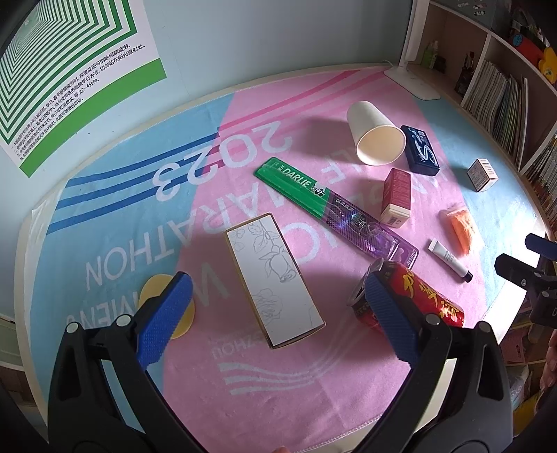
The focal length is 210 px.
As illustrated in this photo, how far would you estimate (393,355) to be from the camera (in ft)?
0.550

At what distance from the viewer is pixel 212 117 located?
0.353 meters

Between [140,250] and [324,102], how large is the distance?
0.390 m

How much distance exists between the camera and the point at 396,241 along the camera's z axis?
0.218 m

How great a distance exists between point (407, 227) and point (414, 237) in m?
0.015

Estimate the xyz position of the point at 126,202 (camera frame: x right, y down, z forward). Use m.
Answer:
(-0.240, -0.025, 0.276)

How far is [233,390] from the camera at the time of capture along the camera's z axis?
162 millimetres

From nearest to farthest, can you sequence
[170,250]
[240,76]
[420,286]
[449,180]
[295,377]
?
[420,286] < [295,377] < [170,250] < [449,180] < [240,76]

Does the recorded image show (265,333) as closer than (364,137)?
Yes

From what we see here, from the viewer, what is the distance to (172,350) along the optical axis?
181 mm

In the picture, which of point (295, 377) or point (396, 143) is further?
point (396, 143)

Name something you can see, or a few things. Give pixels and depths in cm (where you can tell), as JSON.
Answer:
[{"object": "red box", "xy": [397, 195], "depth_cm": 22.2}, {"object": "green striped poster", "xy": [63, 70]}, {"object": "dark blue box", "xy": [421, 150], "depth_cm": 26.6}, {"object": "white flower-print box", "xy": [275, 279], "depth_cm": 16.8}, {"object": "yellow disc", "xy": [152, 288], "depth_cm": 20.6}, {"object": "green-purple Darlie pack", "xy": [334, 209], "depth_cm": 24.6}]

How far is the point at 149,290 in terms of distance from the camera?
20.5 cm

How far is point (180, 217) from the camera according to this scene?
25.7cm

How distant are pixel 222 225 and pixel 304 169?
0.422ft

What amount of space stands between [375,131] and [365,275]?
0.190 metres

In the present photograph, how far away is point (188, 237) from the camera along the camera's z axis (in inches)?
9.59

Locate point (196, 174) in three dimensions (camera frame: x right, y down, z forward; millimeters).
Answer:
(-118, -63, 289)
